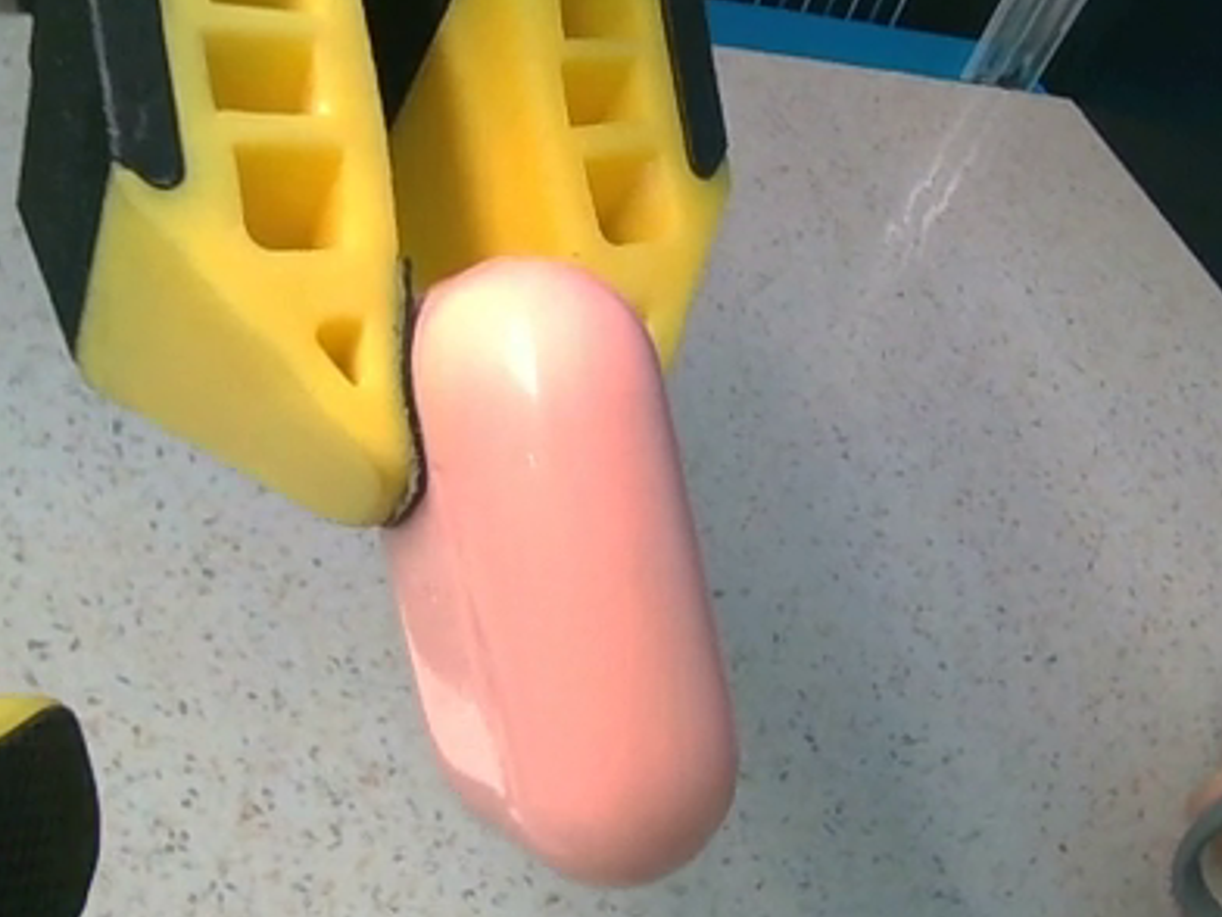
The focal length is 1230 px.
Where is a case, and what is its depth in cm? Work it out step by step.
Pixel: (568, 603)
Opposite edges: (482, 267), (613, 883)
Span in the image = √((613 − 482)² + (883 − 267)²) = 630 px
Physical span ≈ 5.6 cm
Depth = focal length × physical span / span in the image = 1230 × 5.6 / 630 = 10.9 cm
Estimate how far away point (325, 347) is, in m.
0.11
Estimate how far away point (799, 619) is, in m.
0.46
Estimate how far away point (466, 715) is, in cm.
11.6
